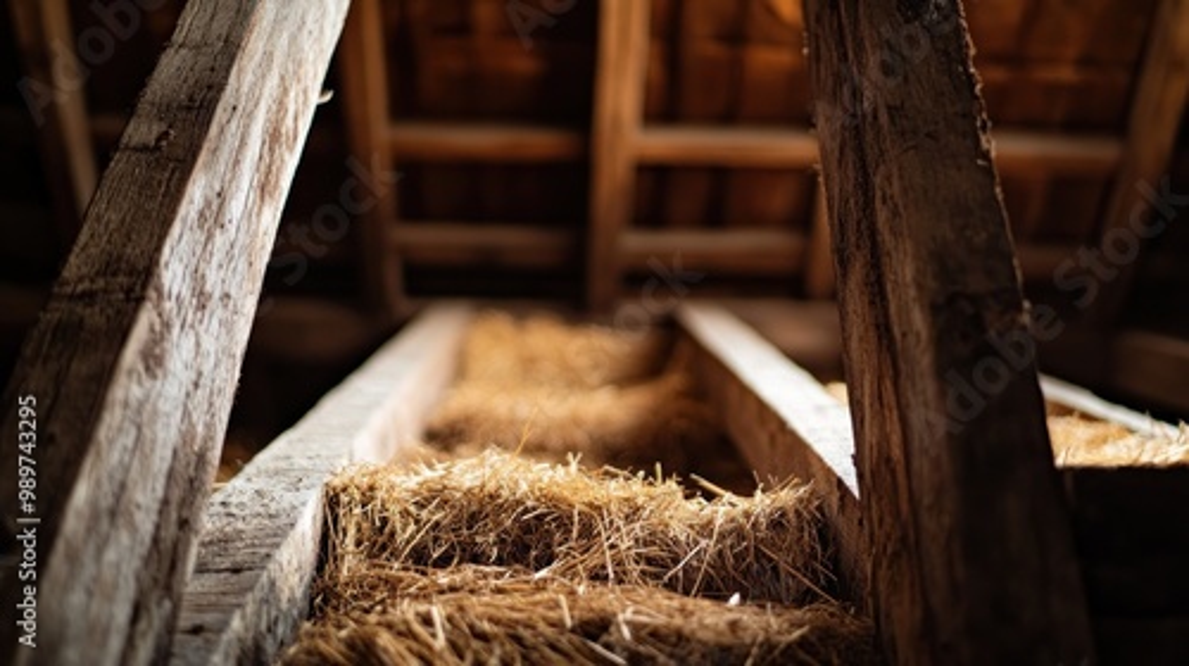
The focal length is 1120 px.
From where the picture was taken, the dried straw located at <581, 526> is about one hundred eighty-two centimetres away.
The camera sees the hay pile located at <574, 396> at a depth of two hundred eighty-nine centimetres.
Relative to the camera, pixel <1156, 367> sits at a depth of three hundred twenty-nine centimetres.
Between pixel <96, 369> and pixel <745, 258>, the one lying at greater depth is pixel <745, 258>.
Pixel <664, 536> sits one hundred eighty-one centimetres from the camera.
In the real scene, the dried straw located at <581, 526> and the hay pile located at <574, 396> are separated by one hundred eight centimetres, point to point.
